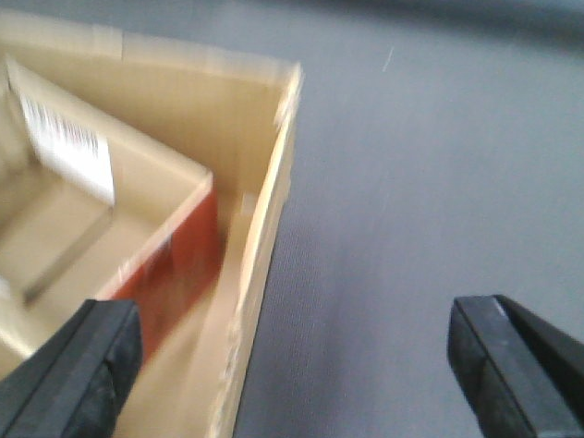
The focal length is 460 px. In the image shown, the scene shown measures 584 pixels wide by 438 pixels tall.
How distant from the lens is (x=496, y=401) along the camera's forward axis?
0.276ft

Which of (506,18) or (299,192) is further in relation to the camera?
(506,18)

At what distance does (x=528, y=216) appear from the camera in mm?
544

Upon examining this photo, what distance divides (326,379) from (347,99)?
39.1cm

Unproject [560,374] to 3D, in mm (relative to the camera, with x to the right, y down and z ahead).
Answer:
(46, 27, 80)

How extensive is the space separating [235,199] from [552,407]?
16.28 inches

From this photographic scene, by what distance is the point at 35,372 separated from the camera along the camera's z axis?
0.261ft

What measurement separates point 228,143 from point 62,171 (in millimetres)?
170

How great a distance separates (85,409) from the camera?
3.04 inches

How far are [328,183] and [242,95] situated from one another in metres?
0.202

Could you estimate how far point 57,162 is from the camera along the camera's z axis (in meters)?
0.425

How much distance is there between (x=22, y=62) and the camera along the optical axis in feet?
1.315

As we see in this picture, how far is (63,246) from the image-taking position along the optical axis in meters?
0.444

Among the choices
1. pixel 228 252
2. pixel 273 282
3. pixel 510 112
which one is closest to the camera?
pixel 228 252

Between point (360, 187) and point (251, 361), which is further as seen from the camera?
point (360, 187)

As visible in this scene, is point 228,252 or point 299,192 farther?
point 299,192

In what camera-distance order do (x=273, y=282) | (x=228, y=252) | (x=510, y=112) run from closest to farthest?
1. (x=228, y=252)
2. (x=273, y=282)
3. (x=510, y=112)

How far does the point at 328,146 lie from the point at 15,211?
1.180ft

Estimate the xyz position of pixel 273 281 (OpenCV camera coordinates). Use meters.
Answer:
(-0.019, 0.064, 0.471)

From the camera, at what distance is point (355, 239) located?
0.508 meters

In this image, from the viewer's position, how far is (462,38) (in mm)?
746

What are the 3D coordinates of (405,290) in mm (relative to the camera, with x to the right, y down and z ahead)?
(117, 74, 477)

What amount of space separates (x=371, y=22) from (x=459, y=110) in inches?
9.16
